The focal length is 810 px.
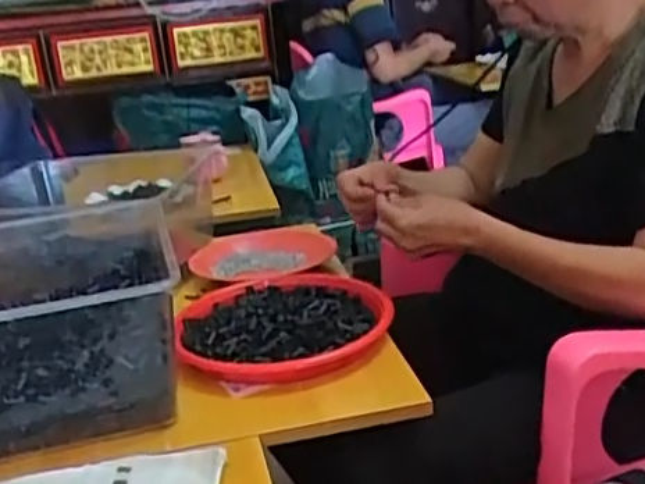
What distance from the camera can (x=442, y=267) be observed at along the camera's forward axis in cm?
121.4

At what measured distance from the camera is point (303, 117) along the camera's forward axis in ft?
6.454

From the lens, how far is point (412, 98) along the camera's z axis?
254.6 cm

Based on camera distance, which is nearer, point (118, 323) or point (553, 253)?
point (118, 323)

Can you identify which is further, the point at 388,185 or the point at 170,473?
the point at 388,185

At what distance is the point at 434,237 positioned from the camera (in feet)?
3.004

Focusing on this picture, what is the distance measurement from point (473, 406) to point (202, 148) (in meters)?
1.001

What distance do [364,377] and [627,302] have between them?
300 mm

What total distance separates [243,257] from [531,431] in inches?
19.24

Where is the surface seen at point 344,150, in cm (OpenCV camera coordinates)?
(5.3, -22.5, 201.0)

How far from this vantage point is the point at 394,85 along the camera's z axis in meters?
2.530

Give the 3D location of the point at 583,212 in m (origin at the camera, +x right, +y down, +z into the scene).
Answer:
(0.284, -0.033, 0.883)

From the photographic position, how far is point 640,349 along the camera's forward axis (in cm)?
82.4

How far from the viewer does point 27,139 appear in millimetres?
1363

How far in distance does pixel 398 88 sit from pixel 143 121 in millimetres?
810

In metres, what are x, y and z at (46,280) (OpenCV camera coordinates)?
(-0.353, 0.049, 1.044)

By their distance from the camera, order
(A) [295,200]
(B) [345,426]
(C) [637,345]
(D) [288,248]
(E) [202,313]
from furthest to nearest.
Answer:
(A) [295,200] > (D) [288,248] > (E) [202,313] > (C) [637,345] > (B) [345,426]

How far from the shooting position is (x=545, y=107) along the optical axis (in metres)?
1.018

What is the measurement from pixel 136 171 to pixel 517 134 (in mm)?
724

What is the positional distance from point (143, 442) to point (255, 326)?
0.194 m

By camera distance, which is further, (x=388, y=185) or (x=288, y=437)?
(x=388, y=185)

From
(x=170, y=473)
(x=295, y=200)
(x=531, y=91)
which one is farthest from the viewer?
(x=295, y=200)

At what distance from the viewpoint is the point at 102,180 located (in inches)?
57.74
